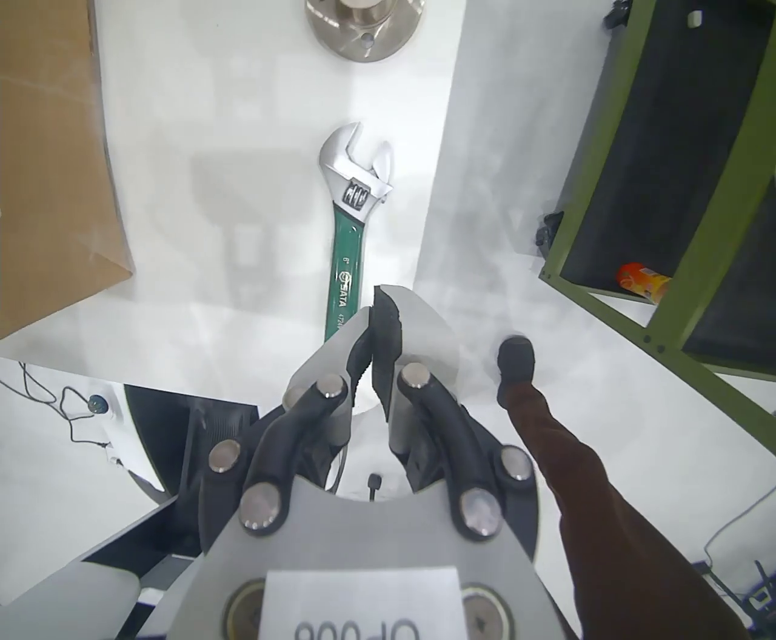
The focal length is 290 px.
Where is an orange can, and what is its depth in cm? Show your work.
Location: (642, 280)
Opposite edges: (634, 294), (647, 268)
Size in pixels = √((647 - 634)² + (294 - 268)²) = 29 px
Physical size ≈ 6.4 cm
Distance from the camera = focal length × physical size / size in pixels = 290 × 6.4 / 29 = 64.0 cm
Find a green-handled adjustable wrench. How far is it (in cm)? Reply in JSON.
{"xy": [352, 241], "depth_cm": 17.2}
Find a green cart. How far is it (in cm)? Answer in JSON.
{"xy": [666, 151], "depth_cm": 54.5}
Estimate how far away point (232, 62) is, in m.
0.144
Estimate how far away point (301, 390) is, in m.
0.086
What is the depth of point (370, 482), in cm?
112.2
